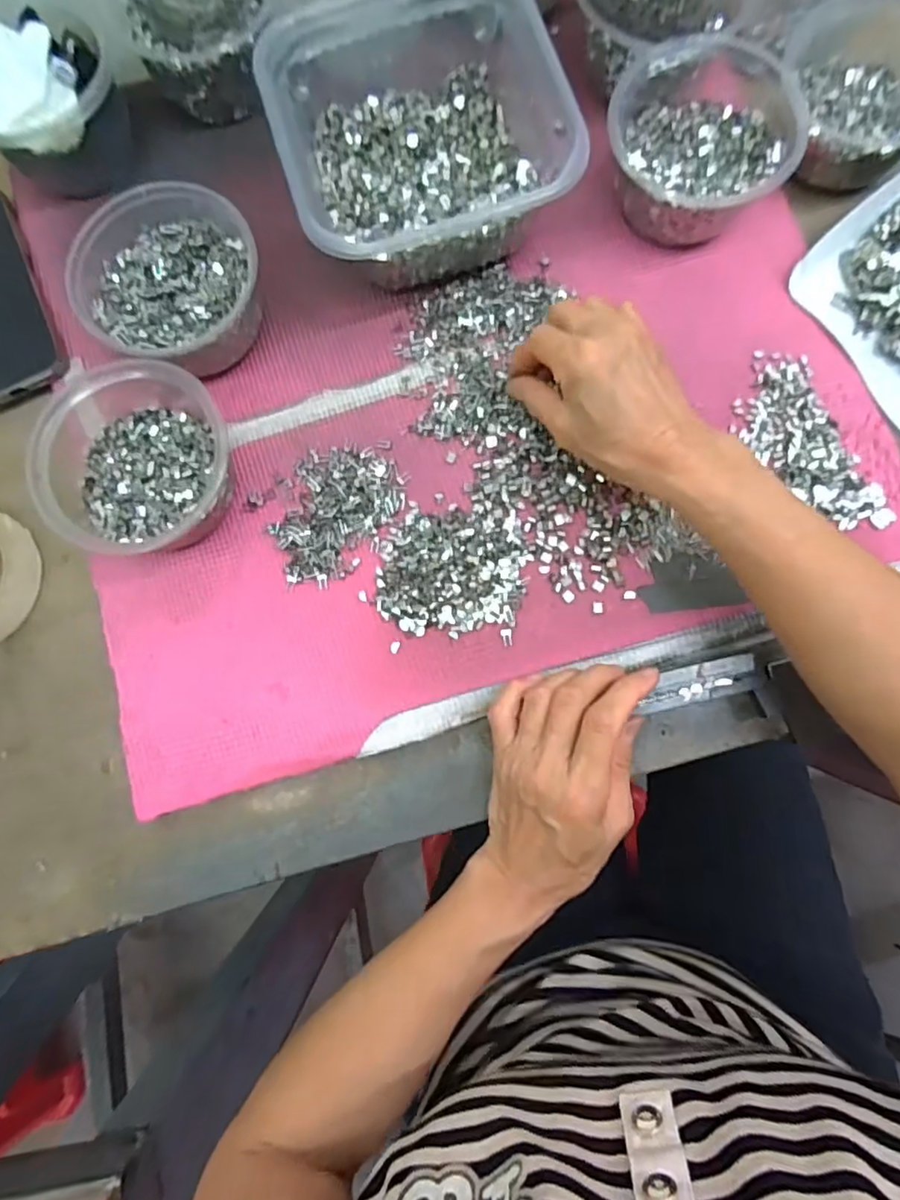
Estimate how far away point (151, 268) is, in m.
0.365
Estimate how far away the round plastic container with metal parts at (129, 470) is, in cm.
37.3
